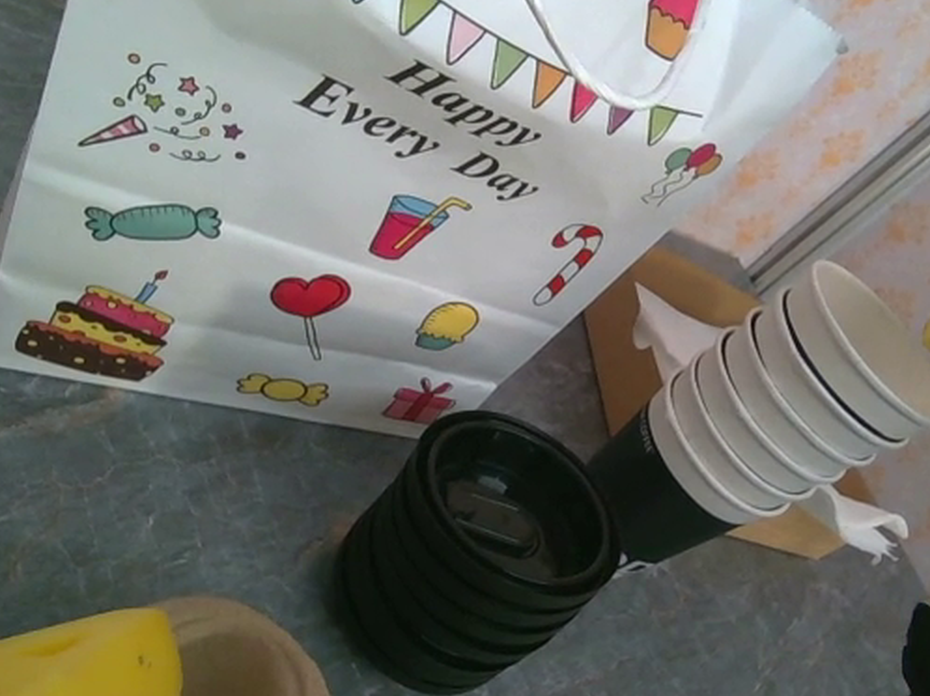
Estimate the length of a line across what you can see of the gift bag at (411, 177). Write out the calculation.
Physical size ≈ 23.5 cm
Edges: (17, 177), (727, 177)
Size in pixels = 727 - 17 = 710 px
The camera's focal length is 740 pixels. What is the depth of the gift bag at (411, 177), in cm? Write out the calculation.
Depth = focal length × physical size / size in pixels = 740 × 23.5 / 710 = 24.5 cm
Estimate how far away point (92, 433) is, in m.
0.291
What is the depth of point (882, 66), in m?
0.691
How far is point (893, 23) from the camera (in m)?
0.652
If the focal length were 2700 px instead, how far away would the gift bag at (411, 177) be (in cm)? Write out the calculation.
Depth = focal length × physical size / size in pixels = 2700 × 23.5 / 710 = 89.4 cm
